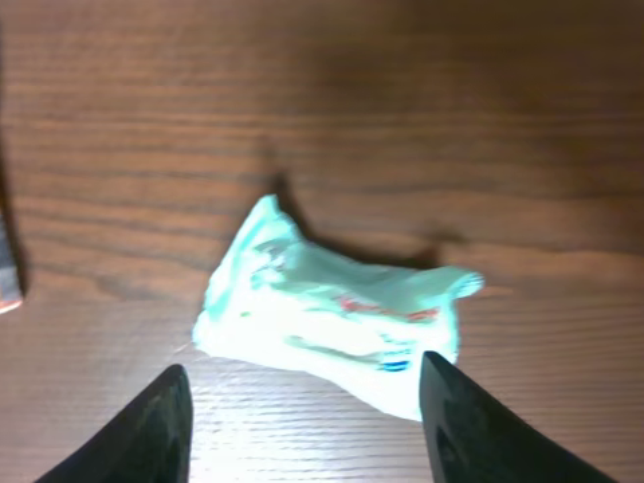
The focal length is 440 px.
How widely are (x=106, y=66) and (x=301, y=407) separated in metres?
0.193

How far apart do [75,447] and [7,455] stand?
0.036 metres

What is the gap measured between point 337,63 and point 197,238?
109 millimetres

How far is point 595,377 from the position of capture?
0.224 metres

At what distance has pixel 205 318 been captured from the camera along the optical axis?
19.4 cm

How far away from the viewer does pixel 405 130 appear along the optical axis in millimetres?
214

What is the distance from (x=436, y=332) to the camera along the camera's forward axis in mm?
182

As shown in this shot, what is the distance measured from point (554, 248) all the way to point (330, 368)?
126 mm

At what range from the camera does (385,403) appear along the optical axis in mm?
192

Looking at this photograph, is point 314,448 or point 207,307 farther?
point 314,448

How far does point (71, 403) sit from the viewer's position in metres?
0.212

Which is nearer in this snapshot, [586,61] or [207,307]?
[207,307]

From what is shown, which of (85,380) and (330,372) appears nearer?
(330,372)

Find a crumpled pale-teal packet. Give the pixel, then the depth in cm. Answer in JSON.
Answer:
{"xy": [330, 309], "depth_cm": 18.1}

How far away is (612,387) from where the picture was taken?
0.739 ft

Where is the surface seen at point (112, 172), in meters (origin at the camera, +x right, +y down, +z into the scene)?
(-0.103, -0.034, 0.207)

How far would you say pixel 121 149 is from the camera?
0.207m

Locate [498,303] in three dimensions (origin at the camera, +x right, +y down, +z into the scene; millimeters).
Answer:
(87, 31, 220)
